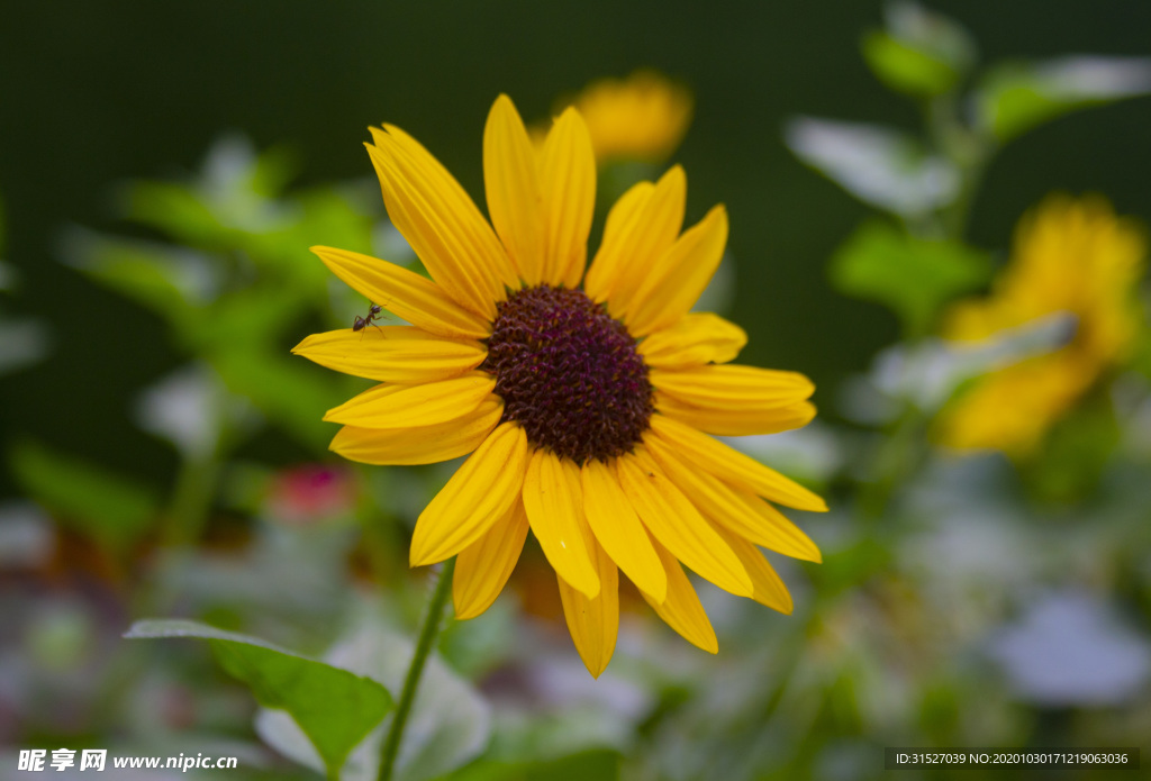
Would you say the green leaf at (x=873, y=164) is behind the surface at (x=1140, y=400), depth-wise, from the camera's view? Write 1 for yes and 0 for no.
0

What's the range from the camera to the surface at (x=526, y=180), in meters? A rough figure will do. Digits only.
0.14

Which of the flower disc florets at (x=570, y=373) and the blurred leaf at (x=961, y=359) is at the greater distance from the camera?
blurred leaf

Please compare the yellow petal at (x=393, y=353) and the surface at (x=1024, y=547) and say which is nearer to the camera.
yellow petal at (x=393, y=353)

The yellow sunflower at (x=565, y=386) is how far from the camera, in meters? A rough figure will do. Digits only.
0.14

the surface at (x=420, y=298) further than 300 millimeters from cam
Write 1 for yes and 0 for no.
0

